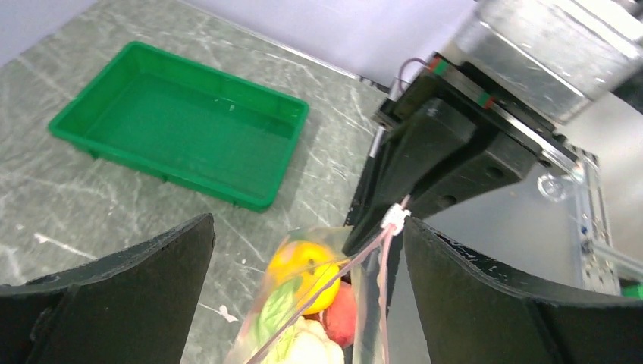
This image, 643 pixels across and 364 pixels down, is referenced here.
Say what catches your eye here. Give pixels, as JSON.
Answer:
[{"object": "zip-top bag", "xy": [357, 299]}]

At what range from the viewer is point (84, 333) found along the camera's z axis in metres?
0.069

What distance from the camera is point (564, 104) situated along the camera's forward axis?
0.089 meters

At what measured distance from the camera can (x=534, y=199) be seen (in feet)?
2.448

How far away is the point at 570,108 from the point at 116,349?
13.4cm

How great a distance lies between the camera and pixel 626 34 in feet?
0.254

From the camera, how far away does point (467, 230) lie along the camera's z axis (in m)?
0.657

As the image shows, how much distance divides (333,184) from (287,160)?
0.115 metres

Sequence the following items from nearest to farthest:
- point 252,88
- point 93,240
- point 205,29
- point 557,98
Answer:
point 557,98, point 93,240, point 252,88, point 205,29

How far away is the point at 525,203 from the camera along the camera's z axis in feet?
2.402

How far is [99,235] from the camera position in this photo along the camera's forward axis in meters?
0.501

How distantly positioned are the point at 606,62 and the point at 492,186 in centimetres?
7.7

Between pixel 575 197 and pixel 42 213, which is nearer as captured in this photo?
pixel 42 213

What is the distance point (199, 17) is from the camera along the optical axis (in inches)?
31.21

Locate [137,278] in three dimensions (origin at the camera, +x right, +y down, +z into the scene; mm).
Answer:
(-50, 26, 88)

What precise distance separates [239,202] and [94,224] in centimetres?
22.6

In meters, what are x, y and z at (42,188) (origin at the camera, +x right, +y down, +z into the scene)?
(-0.445, 0.007, 0.516)

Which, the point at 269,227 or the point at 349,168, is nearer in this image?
the point at 269,227
